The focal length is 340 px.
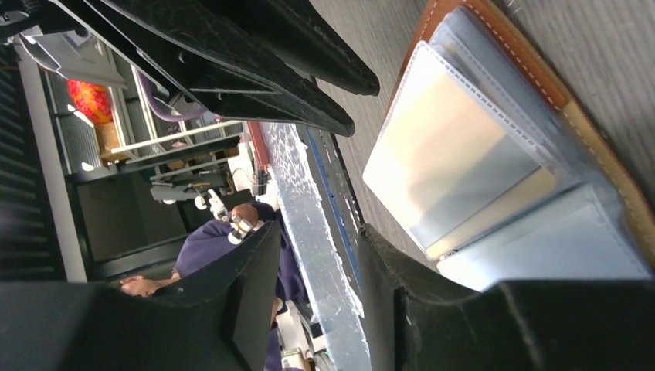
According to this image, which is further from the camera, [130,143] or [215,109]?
[130,143]

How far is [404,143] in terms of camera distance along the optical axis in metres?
0.144

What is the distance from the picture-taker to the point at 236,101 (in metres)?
0.172

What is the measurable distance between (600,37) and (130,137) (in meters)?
4.224

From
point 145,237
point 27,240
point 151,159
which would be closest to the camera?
point 27,240

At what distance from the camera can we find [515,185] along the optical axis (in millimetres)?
100

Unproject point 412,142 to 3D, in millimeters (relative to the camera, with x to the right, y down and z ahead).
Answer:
(37, -19, 138)

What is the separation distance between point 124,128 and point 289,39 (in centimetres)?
412.5

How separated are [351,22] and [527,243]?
160 mm

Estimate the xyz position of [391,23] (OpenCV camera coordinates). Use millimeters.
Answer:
(33, -80, 161)

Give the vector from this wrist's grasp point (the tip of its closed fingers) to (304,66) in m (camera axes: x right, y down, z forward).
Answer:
(-0.006, -0.077, 0.011)

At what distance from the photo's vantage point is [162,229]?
3.666 metres

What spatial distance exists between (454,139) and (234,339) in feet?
0.302

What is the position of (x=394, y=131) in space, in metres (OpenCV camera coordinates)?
(0.031, -0.026, 0.146)

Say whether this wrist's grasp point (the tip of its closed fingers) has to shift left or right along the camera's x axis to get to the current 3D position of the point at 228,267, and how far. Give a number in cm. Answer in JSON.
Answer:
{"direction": "left", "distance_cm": 2.3}

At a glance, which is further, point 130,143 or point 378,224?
point 130,143

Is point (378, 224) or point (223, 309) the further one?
point (378, 224)

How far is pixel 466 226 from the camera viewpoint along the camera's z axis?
0.128 meters

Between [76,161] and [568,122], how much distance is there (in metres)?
4.466

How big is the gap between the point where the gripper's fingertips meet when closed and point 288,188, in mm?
471

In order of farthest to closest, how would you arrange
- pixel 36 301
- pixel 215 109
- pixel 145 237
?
pixel 145 237, pixel 215 109, pixel 36 301

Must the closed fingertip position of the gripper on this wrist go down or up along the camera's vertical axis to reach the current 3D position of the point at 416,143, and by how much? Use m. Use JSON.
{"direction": "up", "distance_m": 0.037}

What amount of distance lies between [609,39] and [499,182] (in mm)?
44

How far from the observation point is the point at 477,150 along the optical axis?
0.352 ft

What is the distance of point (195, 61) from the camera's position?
151mm

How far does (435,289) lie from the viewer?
0.243ft

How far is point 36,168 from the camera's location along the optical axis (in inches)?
130.21
